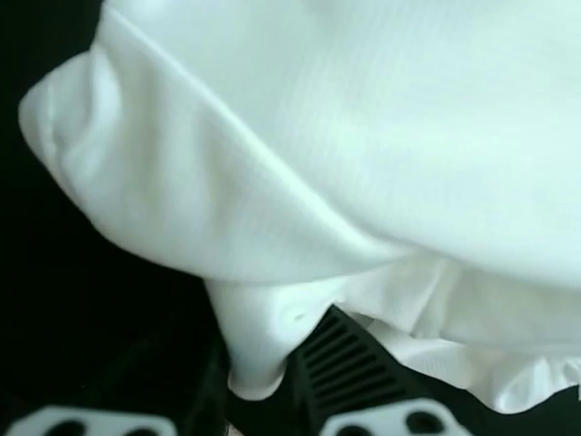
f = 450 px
which farther pixel <104, 340> or pixel <344, 336>	pixel <104, 340>
larger camera distance pixel <277, 352> or pixel <26, 146>	pixel <26, 146>
pixel <167, 394> depth estimate	92 mm
true distance pixel <26, 146> to pixel <344, 336>	114 mm
camera-nearest of pixel <249, 330> and pixel <151, 425>	pixel <151, 425>
estimated 3D distance, pixel <277, 352> to pixel <167, 394>	29 mm
